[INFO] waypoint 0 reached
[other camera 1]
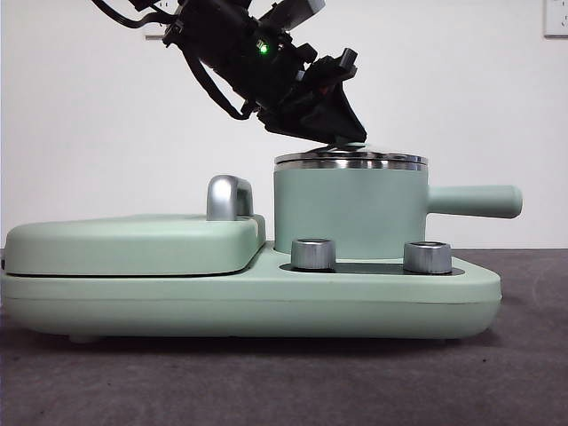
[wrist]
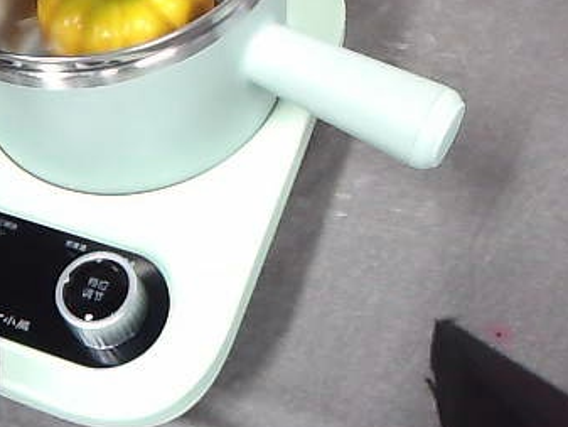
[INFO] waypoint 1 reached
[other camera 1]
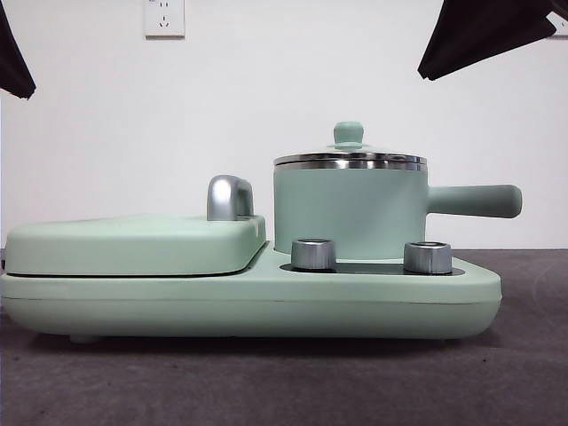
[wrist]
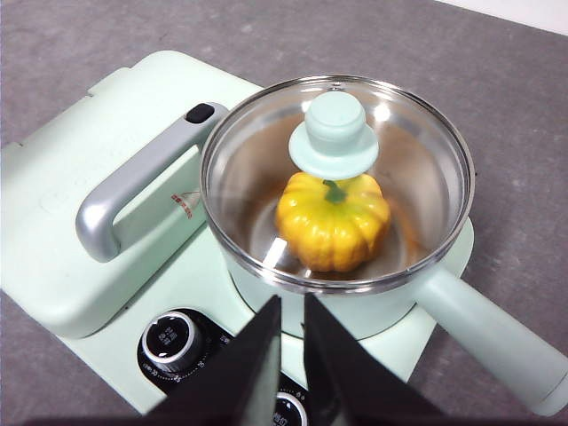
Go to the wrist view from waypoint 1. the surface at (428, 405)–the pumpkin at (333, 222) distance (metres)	0.194
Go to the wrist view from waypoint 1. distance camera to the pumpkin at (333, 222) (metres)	0.261
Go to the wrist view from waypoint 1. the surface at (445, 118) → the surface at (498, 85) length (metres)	0.301
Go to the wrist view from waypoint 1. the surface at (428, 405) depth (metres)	0.068
